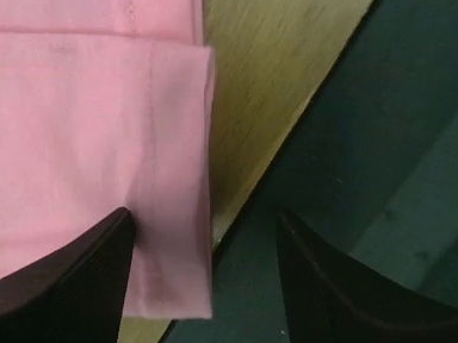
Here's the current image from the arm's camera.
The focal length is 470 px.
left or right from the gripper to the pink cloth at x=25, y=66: Left.
